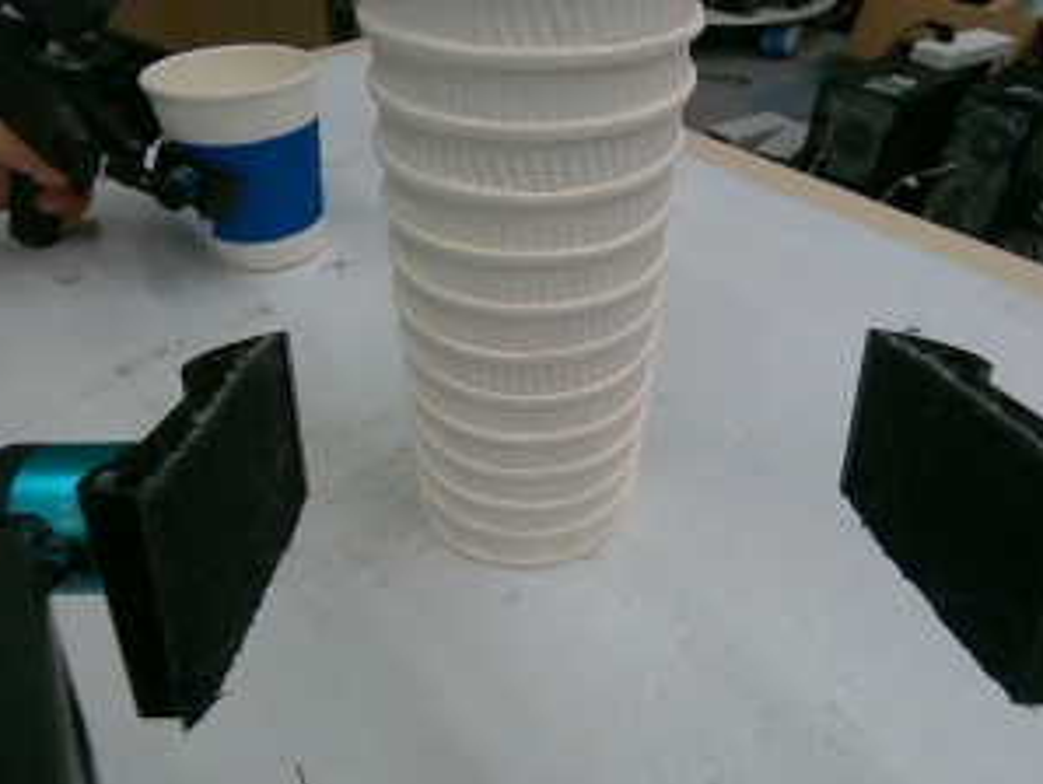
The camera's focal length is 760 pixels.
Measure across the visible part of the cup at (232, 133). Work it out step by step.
Physical span ≈ 11.2 cm
Endpoints: (224, 46), (246, 266)
Span in pixels = sqrt((246 - 224)^2 + (266 - 46)^2) = 221 px
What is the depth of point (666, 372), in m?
0.330
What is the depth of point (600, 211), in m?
0.177
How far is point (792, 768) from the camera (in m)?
0.205
